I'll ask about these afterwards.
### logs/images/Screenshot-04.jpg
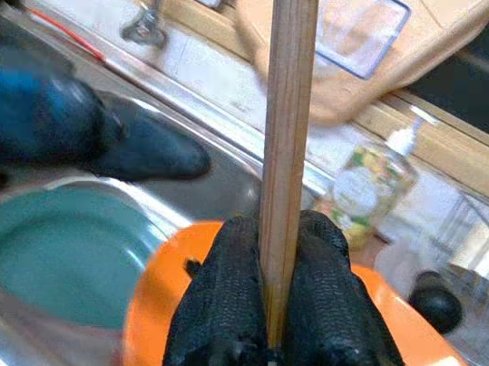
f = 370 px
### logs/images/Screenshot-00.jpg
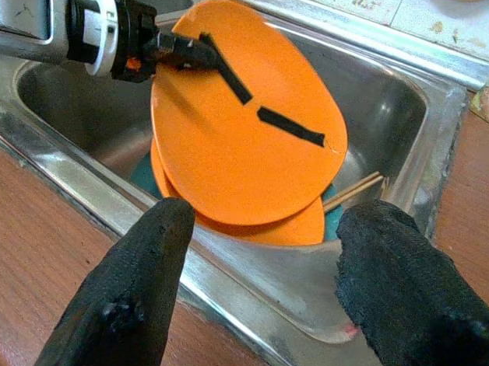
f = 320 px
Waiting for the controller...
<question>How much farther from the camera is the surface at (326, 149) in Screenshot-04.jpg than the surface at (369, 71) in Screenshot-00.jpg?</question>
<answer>0.16 m</answer>
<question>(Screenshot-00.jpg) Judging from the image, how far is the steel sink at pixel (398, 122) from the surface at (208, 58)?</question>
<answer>0.24 m</answer>
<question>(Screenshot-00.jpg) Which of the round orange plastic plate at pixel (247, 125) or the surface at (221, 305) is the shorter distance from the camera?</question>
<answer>The surface at (221, 305)</answer>
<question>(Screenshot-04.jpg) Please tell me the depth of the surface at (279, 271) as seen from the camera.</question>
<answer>0.07 m</answer>
